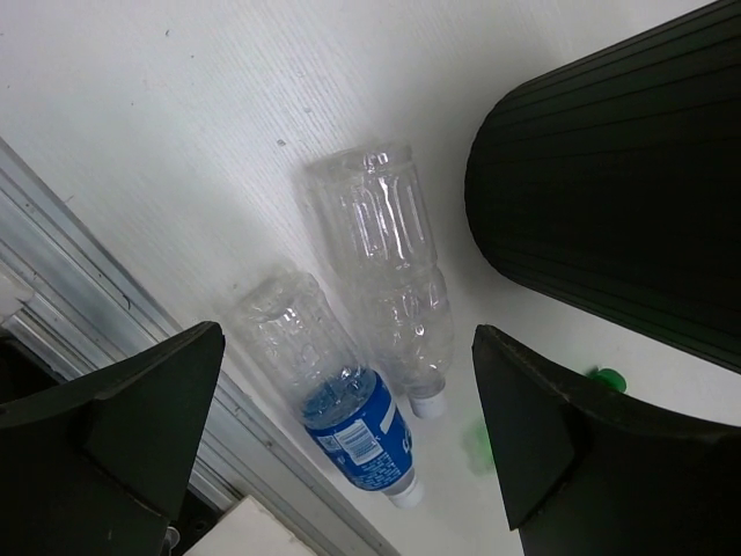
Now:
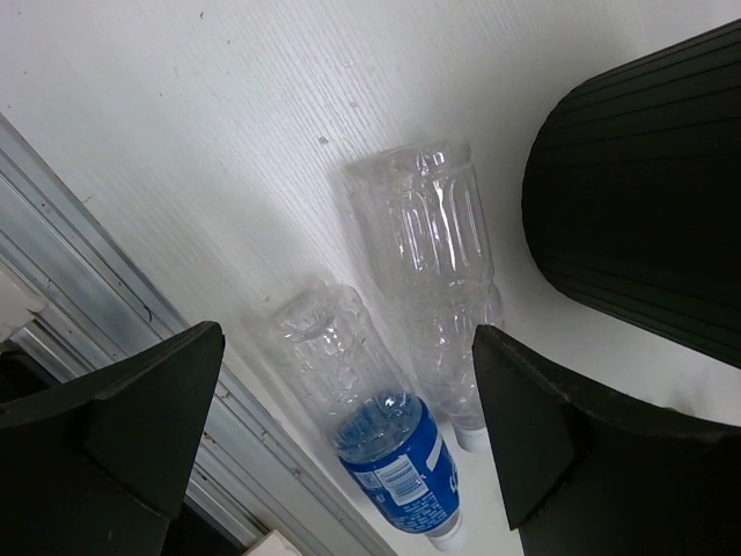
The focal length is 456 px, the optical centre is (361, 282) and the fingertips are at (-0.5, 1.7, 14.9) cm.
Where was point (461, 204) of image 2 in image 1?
[404, 198]
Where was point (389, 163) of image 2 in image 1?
[341, 163]
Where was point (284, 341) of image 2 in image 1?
[249, 321]
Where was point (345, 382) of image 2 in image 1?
[309, 360]
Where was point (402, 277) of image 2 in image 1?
[356, 263]
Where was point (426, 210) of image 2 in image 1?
[374, 203]
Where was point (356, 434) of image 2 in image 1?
[316, 402]
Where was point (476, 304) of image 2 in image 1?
[421, 285]
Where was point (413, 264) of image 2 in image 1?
[365, 251]
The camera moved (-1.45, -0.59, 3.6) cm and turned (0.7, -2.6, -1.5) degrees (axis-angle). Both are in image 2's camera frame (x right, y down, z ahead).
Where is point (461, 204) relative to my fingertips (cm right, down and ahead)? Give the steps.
Match in image 1: (404, 198)
Lens distortion: small
Without the rotation = (404, 198) rotated by (-0.7, 2.6, 1.5) degrees = (427, 205)
Disparity in x = 427 - 461 = -34 px
Pixels from centre = 427 - 361 = 66 px
Depth = (focal length * move right - pixels from centre * move ahead) / disparity = (456 * (-1.45) - 66 * 3.6) / (-34) = (-661.2 - 237.6) / (-34) = -898.8 / (-34) = 26.4 cm
Right of the camera = (x - centre x) * depth / focal length = (461 - 361) * 26.4 / 456 = 5.8 cm
Down from the camera = (y - centre y) * depth / focal length = (204 - 282) * 26.4 / 456 = -4.5 cm
From the fingertips = (right, down, depth) - fingertips = (5.8, -4.5, 26.4) - (-0.5, 1.7, 14.9) = (6.3, -6.2, 11.5) cm
Would the fingertips close on that exact spot? no
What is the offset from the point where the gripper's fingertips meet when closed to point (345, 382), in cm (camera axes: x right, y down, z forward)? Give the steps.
Match in image 1: (309, 360)
Lens distortion: small
Without the rotation = (309, 360) rotated by (-0.7, 2.6, 1.5) degrees = (328, 364)
Disparity in y = 364 - 382 = -18 px
Pixels from centre = 364 - 282 = 82 px
Depth = (focal length * move down - pixels from centre * move ahead) / disparity = (456 * (-0.59) - 82 * 3.6) / (-18) = (-269.04 - 295.2) / (-18) = -564.24 / (-18) = 31.3 cm
Right of the camera = (x - centre x) * depth / focal length = (345 - 361) * 31.3 / 456 = -1.1 cm
Down from the camera = (y - centre y) * depth / focal length = (382 - 282) * 31.3 / 456 = 6.9 cm
From the fingertips = (right, down, depth) - fingertips = (-1.1, 6.9, 31.3) - (-0.5, 1.7, 14.9) = (-0.6, 5.2, 16.4) cm
Would the fingertips close on that exact spot? no
